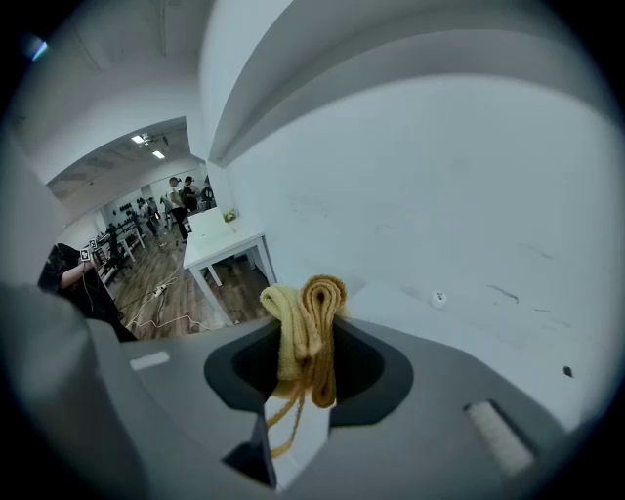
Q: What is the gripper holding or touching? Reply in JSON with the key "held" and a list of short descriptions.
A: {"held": ["pale yellow folded fabric", "mustard-brown folded fabric"]}
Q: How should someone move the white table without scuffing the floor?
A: Lift it, don't drag it
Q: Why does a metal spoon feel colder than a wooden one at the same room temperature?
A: Metal conducts heat away from your hand faster than wood does.
Q: Are the camera and the yellow cloth at (307,332) less than 40 mm apart? Return a boolean.
A: False
Q: How far does the spot at pixel (182,263) lie from the point of view of this shot? Use a full sentence.
A: The distance between the lens and the spot at pixel (182,263) is 2420 mm.
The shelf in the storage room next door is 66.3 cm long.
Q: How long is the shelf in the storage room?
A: 66.3 cm
Q: Camera distance of the spot at pixel (214,254)? Use a full sentence.
A: Seen from the camera, the spot at pixel (214,254) lies at a depth of 913 mm.
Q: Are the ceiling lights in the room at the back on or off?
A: On
Q: Could you estimate how far the spot at pixel (349,236) is from the camera? Use a full sentence.
A: Along the camera's viewing axis, the spot at pixel (349,236) is 430 mm out.
